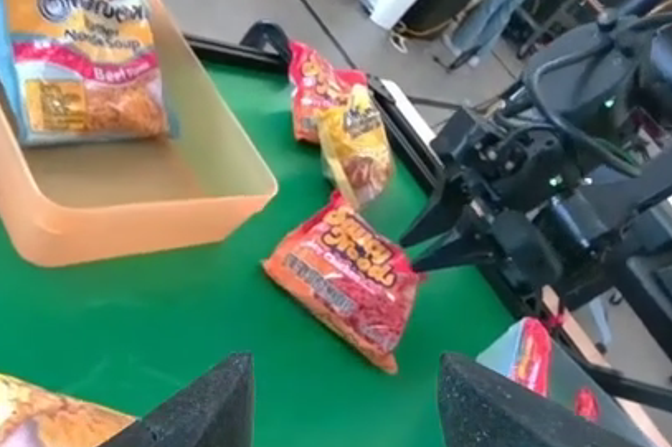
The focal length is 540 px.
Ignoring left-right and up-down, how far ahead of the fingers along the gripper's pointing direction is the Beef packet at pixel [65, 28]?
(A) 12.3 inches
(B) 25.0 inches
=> (A) 12.3 inches
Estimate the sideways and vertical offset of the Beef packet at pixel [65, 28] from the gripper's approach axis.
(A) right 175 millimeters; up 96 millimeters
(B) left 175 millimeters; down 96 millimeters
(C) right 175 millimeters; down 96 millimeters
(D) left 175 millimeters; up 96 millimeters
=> (D) left 175 millimeters; up 96 millimeters
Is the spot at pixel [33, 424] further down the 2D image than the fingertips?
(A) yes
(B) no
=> (A) yes
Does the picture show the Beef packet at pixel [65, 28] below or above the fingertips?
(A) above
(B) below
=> (A) above
